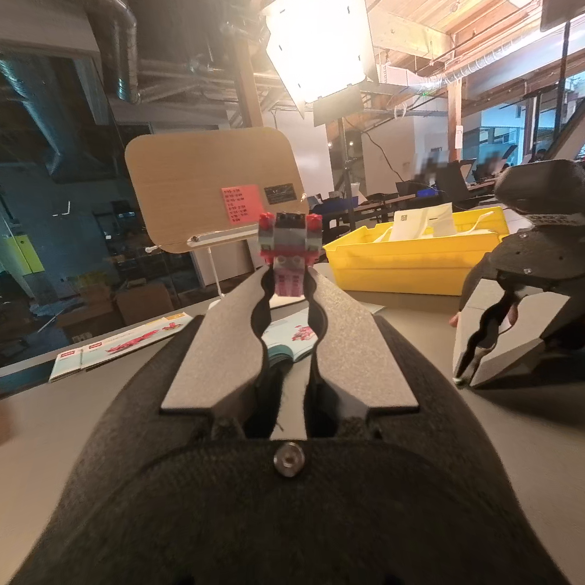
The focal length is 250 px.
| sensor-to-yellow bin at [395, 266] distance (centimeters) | 43.3 |
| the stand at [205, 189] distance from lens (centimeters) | 50.2 |
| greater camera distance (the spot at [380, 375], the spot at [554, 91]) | spot at [554, 91] |
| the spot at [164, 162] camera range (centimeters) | 48.1 |
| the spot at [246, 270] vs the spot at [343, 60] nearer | spot at [343, 60] |
